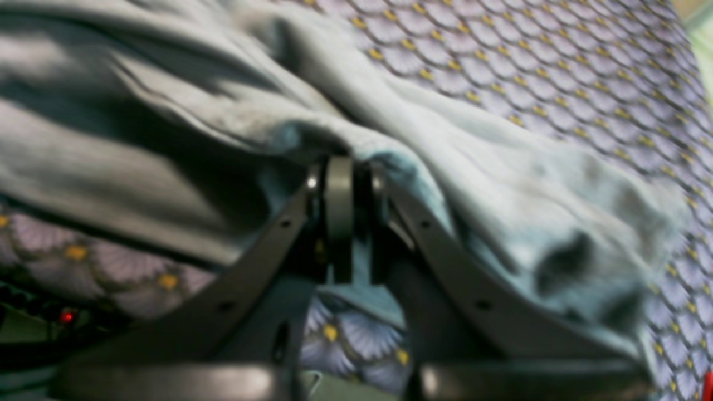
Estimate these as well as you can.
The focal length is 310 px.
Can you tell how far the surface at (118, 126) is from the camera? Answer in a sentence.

From the viewpoint of this photo, the surface at (118, 126) is 14 centimeters away.

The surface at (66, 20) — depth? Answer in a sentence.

The estimated depth of the surface at (66, 20) from the camera is 13 centimeters.

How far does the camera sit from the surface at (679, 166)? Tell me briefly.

The surface at (679, 166) sits 25 centimeters from the camera.

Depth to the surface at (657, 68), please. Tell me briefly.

The surface at (657, 68) is at a depth of 29 centimeters.

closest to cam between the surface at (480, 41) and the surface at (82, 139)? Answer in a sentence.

Between the surface at (82, 139) and the surface at (480, 41), the nearer to the camera turns out to be the surface at (82, 139).

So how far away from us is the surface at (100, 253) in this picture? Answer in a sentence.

The z-distance from the camera to the surface at (100, 253) is 14 centimeters.

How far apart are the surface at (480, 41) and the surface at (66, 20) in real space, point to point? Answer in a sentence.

The vector from the surface at (480, 41) to the surface at (66, 20) has a length of 26 centimeters.

